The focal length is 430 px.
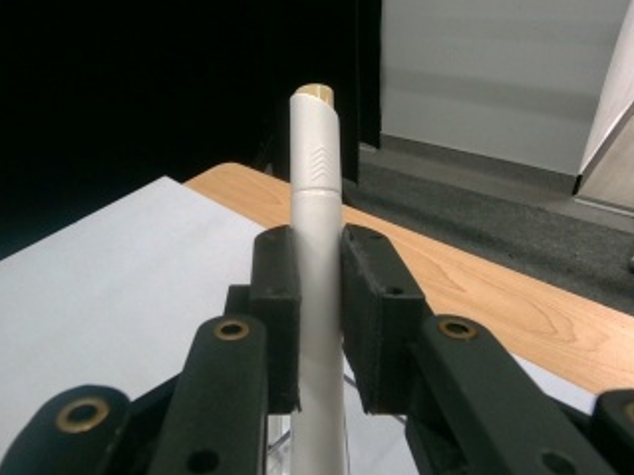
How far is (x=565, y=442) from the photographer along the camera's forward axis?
4.9cm

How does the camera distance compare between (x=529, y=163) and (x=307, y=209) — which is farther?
(x=529, y=163)

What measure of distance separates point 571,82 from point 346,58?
67.2 cm

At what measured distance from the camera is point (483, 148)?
1598 mm

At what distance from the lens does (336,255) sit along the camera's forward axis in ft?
0.326

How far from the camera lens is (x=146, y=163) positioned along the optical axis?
98.3cm

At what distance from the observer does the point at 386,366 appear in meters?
0.076

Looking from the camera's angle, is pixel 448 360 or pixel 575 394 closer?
pixel 448 360

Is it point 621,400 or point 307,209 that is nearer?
point 621,400

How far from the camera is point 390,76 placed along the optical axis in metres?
1.688

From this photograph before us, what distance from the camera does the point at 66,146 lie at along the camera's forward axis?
807 mm

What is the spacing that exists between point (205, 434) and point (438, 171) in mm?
1739

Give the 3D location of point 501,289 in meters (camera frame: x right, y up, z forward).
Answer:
(0.147, -0.042, 0.359)

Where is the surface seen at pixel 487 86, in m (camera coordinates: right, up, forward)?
(0.559, 0.499, 1.474)

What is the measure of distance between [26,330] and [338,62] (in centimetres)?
110.0

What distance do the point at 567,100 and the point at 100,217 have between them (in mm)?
1385

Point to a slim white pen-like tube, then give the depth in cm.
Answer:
[317, 239], 9.7 cm

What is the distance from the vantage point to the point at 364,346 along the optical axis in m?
0.081
